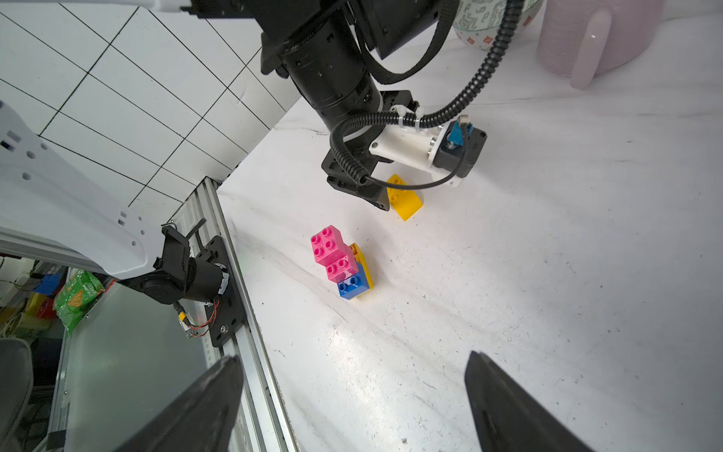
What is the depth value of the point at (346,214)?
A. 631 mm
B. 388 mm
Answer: B. 388 mm
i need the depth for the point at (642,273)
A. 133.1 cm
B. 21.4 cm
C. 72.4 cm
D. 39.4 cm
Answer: B. 21.4 cm
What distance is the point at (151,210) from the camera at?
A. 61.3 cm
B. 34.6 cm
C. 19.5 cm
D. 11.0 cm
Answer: A. 61.3 cm
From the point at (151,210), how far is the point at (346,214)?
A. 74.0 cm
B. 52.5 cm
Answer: B. 52.5 cm
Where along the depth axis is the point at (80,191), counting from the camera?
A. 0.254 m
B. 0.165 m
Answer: A. 0.254 m
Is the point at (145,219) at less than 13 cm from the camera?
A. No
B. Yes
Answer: A. No
